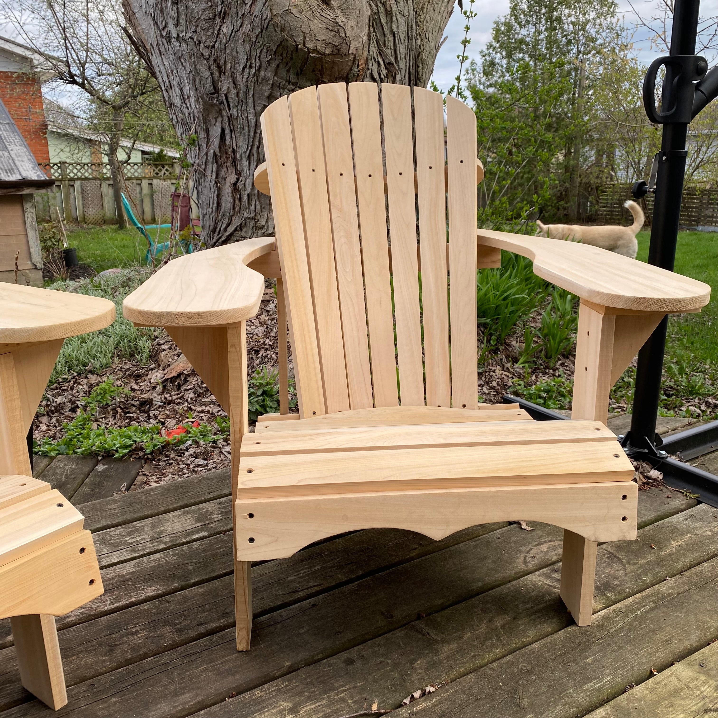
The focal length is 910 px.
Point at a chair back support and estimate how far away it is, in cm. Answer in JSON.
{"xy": [376, 243], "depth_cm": 178.8}
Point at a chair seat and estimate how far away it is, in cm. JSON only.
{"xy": [423, 453], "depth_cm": 130.0}
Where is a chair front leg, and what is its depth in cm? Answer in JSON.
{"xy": [235, 445], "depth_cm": 138.1}
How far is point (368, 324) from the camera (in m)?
1.810
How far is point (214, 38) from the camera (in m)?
2.452
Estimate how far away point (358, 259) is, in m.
1.775
